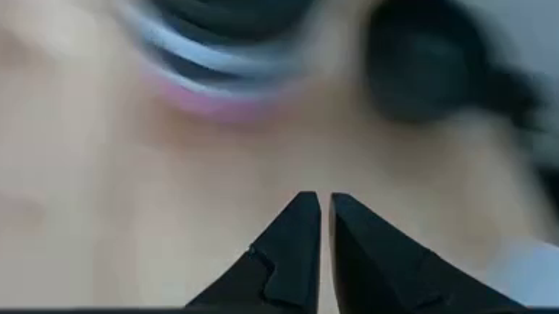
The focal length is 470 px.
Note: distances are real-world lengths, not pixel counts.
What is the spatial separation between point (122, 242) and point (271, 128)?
15.9 centimetres

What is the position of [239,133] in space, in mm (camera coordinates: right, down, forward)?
(-35, -21, 417)

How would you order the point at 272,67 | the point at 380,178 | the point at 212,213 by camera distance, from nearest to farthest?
the point at 272,67 → the point at 212,213 → the point at 380,178

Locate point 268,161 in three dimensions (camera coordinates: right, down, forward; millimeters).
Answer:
(-9, 3, 409)

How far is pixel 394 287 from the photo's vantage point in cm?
6.4

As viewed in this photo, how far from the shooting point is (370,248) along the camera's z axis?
7.6 cm

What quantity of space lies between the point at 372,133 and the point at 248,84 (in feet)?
0.53

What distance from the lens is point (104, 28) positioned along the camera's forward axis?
0.44 metres

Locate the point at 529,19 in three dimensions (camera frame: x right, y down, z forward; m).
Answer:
(1.001, -0.552, 1.832)

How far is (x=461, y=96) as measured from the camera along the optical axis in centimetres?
44.3

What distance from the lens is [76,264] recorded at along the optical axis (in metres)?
0.34

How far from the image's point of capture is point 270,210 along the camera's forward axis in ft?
1.27

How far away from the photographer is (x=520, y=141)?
1.528ft

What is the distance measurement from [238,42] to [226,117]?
0.09 metres

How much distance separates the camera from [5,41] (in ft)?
1.36

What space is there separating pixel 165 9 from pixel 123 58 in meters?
0.16

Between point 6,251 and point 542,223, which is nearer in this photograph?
point 6,251

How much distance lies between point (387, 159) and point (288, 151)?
0.304 feet

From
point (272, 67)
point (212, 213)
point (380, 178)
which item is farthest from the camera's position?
point (380, 178)

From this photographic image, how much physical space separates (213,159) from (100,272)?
0.12 m

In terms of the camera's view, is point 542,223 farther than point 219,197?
Yes

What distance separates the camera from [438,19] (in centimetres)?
46.1

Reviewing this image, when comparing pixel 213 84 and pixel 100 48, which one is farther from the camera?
pixel 100 48
